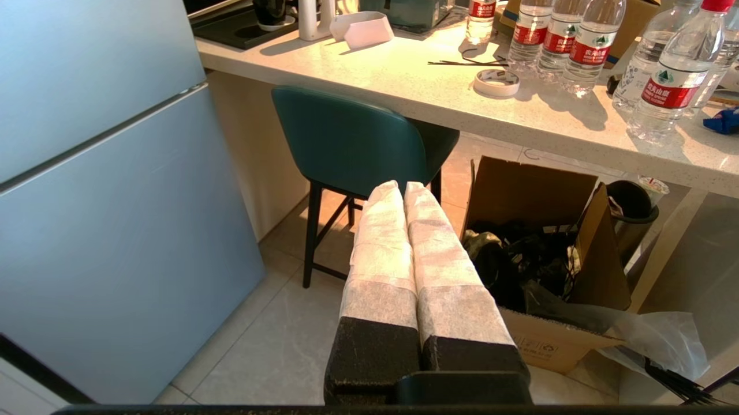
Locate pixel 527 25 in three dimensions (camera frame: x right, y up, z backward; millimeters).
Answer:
(336, 374, -776)

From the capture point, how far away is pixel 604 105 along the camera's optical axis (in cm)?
73.5

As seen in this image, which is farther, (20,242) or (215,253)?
(215,253)

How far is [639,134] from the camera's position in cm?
65.5

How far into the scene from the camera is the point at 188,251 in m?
1.053

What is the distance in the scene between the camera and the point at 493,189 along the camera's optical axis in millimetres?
1404

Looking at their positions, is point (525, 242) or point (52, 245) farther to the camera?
point (525, 242)

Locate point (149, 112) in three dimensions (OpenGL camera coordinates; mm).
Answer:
(-480, 206, -837)

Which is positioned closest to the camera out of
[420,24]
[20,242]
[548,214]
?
[20,242]

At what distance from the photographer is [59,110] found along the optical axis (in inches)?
26.66

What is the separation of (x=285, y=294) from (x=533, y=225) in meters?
0.984

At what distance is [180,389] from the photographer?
1.164m

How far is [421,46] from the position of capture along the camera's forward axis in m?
0.965

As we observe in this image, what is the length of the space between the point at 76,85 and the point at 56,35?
0.083m

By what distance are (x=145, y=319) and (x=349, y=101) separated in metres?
0.786

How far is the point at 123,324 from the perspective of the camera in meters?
0.940

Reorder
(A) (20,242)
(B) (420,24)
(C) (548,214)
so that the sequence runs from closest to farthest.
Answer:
(A) (20,242), (B) (420,24), (C) (548,214)

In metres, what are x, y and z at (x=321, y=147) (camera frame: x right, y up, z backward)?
(-0.109, 0.144, -0.929)

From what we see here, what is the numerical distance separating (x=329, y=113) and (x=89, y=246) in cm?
58.3

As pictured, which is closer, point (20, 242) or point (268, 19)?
point (20, 242)

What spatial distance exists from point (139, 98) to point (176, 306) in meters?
0.592

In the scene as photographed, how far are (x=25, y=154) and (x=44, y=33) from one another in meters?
0.207

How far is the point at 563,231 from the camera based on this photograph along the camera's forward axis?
1.342m
